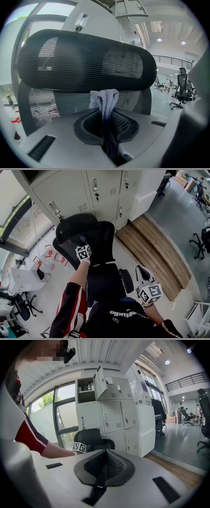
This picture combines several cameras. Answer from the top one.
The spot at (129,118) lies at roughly 6 cm from the camera.
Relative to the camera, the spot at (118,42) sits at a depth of 14 cm.
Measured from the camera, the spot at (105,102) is 8 cm away.
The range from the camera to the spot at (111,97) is 9 cm.
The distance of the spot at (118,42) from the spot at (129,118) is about 21 cm.
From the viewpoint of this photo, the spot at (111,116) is 9 cm away.
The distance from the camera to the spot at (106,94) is 9 cm.
